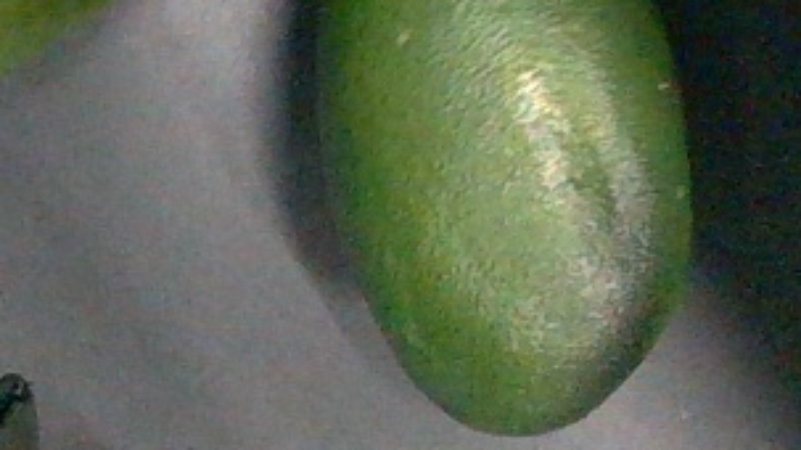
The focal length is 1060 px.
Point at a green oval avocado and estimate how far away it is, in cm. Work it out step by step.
Pixel: (500, 107)
Opposite edges: (319, 126), (674, 68)
Apparent size = sqrt((674 - 319)^2 + (126 - 68)^2) = 360 px
Physical size ≈ 5.1 cm
Distance from the camera = focal length * physical size / apparent size = 1060 * 5.1 / 360 = 15.0 cm
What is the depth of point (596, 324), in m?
0.145
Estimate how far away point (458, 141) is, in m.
0.139
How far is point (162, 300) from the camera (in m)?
0.185
